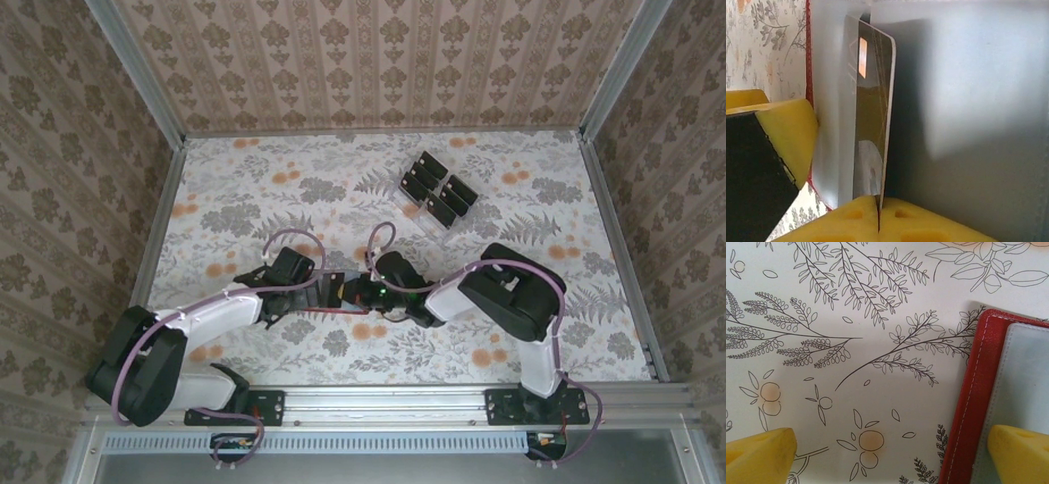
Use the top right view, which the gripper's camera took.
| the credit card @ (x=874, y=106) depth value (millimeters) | 98 |
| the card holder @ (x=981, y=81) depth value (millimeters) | 74 |
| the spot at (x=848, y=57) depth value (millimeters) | 121 |
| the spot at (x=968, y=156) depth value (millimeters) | 80 |
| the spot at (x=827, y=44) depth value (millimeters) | 138 |
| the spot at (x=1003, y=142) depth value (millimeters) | 72 |
